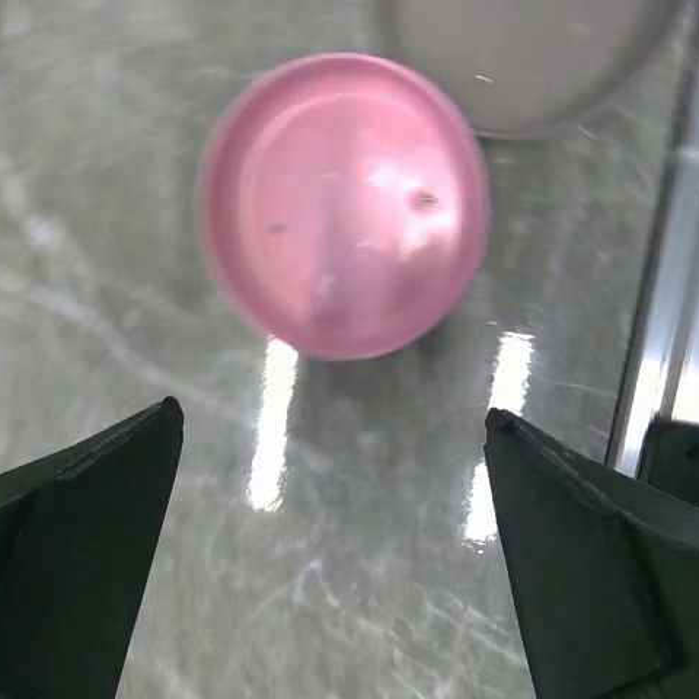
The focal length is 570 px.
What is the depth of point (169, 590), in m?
0.27
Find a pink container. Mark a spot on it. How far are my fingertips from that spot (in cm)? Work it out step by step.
Where the fingertips would meet: pixel (332, 421), depth ≈ 14.9 cm
Pink container: pixel (342, 200), depth ≈ 23.4 cm
Ahead = object depth - fingertip depth = 23.4 - 14.9 = 8.5 cm
Right of the fingertips ≈ 0.1 cm
Down from the fingertips ≈ -8.0 cm
Straight-line distance = √(ahead² + right² + down²) = √(8.5² + 0.1² + (-8.0)²) = 11.7 cm
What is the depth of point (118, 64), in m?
0.24
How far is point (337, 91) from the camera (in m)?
0.22
